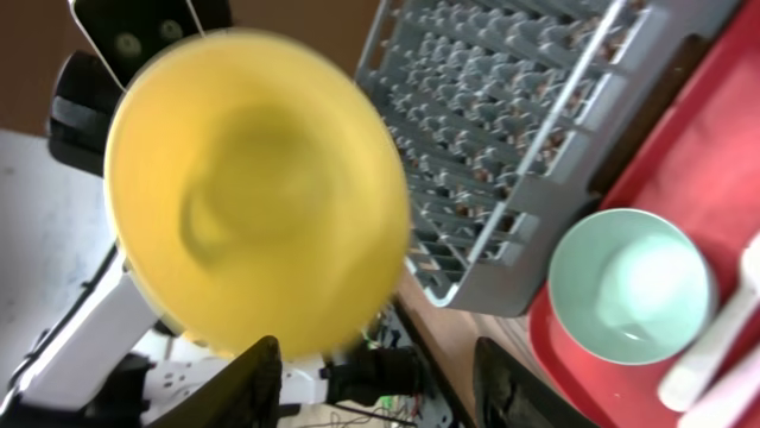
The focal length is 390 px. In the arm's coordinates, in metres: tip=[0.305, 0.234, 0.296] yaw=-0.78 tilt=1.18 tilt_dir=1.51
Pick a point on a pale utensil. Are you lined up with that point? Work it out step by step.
Pale utensil: at (690, 375)
Spot straight below the gripper: right of the picture
Gap right in the picture ≈ -0.050 m
Gap up in the picture ≈ -0.015 m
Picture right, in the arm's axes = (cos(yaw), sin(yaw)) = (cos(-0.78), sin(-0.78)) = (0.711, -0.703)
Picture up, in the arm's axes = (-sin(yaw), cos(yaw)) = (0.703, 0.711)
Move = gap right × picture right + gap up × picture up = -0.050 × (0.711, -0.703) + (-0.015) × (0.703, 0.711) = (-0.046, 0.024) m
Target = tip + move = (0.305, 0.234) + (-0.046, 0.024) = (0.259, 0.258) m
Distance to move = √((-0.046)² + 0.024²) = 0.052 m
Lined up (within 0.02 m)? 0.052 ≥ 0.02, so no
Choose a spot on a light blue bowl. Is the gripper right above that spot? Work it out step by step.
Light blue bowl: at (632, 283)
Spot straight below the gripper: right of the picture
Gap right in the picture ≈ -0.079 m
Gap up in the picture ≈ 0.056 m
Picture right, in the arm's axes = (cos(yaw), sin(yaw)) = (cos(-0.78), sin(-0.78)) = (0.711, -0.703)
Picture up, in the arm's axes = (-sin(yaw), cos(yaw)) = (0.703, 0.711)
Move = gap right × picture right + gap up × picture up = -0.079 × (0.711, -0.703) + 0.056 × (0.703, 0.711) = (-0.017, 0.095) m
Target = tip + move = (0.305, 0.234) + (-0.017, 0.095) = (0.288, 0.329) m
Distance to move = √((-0.017)² + 0.095²) = 0.097 m
Lined up (within 0.02 m)? 0.097 ≥ 0.02, so no
